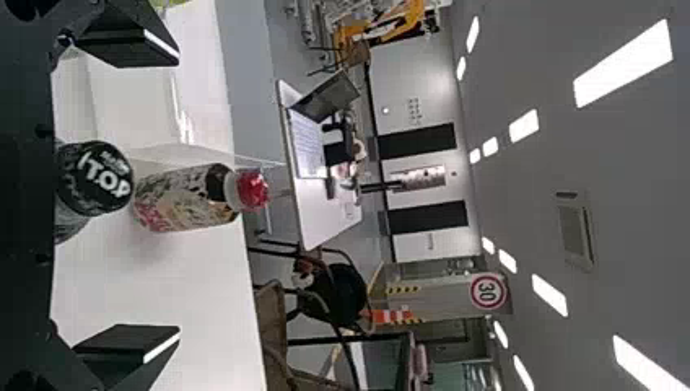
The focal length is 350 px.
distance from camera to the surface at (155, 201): 13.5 in
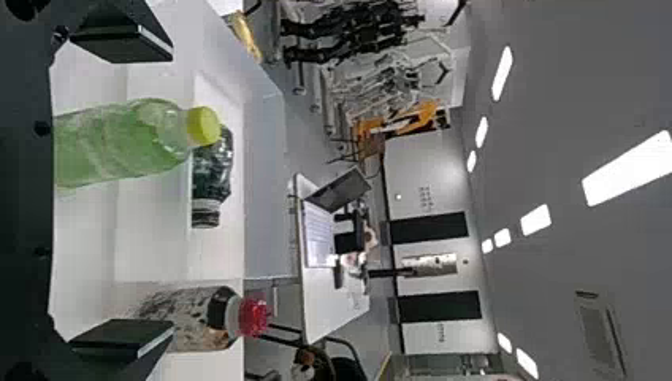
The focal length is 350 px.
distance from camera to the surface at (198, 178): 15.8 in
